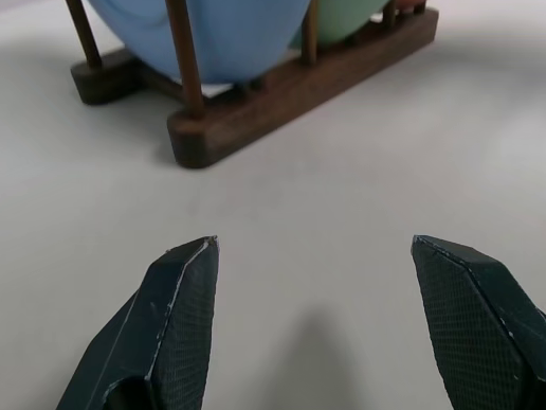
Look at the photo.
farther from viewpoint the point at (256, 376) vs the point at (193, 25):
point at (193, 25)
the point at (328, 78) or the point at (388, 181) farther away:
point at (328, 78)
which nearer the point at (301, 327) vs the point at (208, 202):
point at (301, 327)
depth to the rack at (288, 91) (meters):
0.21
